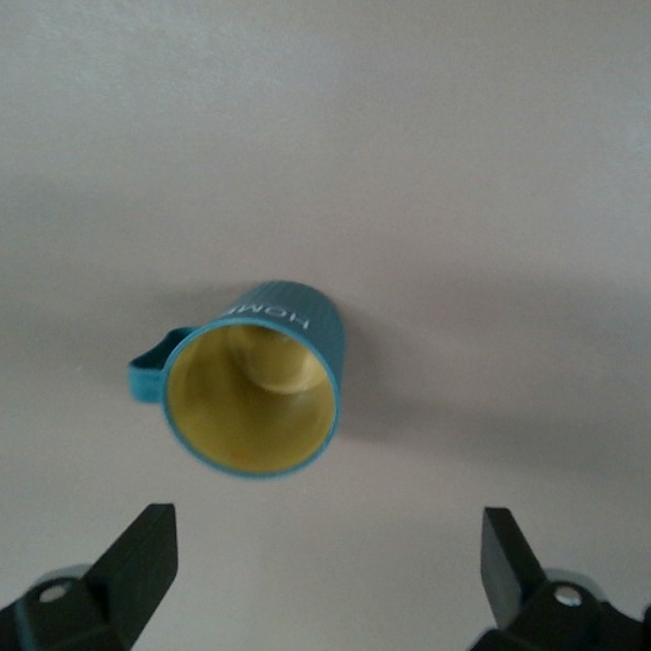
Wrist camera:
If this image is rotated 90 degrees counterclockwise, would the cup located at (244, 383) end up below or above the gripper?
Below

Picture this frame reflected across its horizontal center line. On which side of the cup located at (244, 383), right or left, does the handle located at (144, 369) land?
Left

